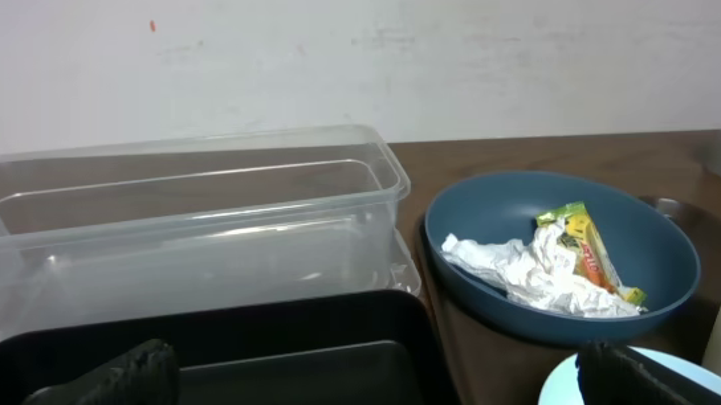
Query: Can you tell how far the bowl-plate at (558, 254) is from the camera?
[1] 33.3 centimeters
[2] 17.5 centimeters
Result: 1
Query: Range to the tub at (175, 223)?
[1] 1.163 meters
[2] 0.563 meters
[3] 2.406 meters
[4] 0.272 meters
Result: 4
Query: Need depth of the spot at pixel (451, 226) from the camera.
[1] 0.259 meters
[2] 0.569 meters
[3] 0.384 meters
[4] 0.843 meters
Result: 3
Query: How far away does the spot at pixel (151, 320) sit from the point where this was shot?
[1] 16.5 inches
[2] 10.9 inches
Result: 2
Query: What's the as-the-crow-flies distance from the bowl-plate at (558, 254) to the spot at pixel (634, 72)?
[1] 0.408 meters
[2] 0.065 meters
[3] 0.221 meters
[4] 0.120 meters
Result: 1
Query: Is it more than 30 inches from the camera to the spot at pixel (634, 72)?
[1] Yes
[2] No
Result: 2
